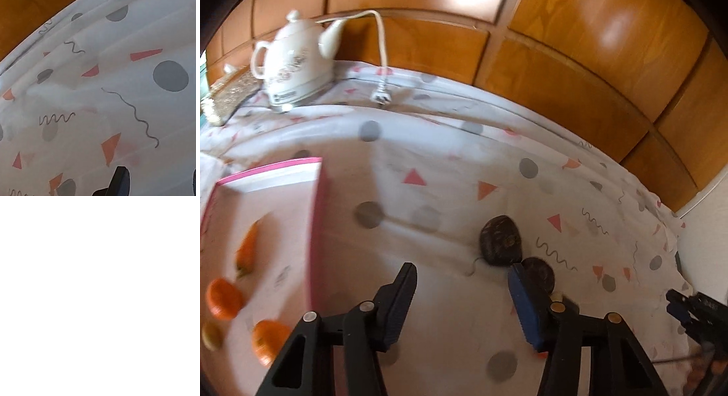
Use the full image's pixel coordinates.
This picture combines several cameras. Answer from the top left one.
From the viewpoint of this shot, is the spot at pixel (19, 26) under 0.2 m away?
No.
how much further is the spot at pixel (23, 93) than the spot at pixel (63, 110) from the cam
Something like 0.044 m.
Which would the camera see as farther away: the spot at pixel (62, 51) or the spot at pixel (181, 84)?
The spot at pixel (62, 51), it's more distant.
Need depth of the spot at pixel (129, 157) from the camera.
It's about 0.193 m away.
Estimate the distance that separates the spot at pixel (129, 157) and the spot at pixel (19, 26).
Close to 0.327 m.
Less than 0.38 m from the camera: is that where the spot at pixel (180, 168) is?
Yes.
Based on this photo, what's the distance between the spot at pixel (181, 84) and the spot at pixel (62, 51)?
0.173 m or so.
